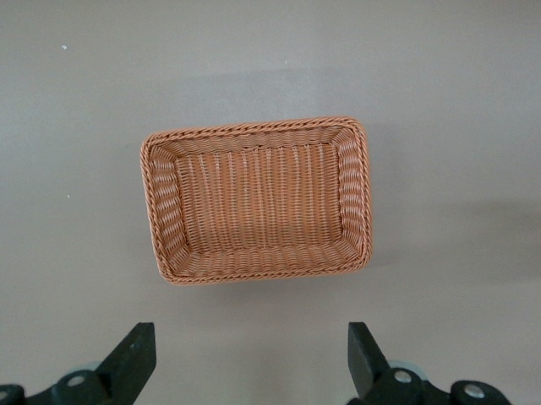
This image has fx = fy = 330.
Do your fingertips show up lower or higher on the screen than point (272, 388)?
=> higher
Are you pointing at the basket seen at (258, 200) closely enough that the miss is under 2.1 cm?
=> nope
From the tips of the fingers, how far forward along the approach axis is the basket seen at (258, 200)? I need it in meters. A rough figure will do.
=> 0.40
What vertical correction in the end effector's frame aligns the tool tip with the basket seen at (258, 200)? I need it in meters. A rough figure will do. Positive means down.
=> -0.04
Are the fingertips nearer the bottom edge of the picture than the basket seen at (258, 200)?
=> yep
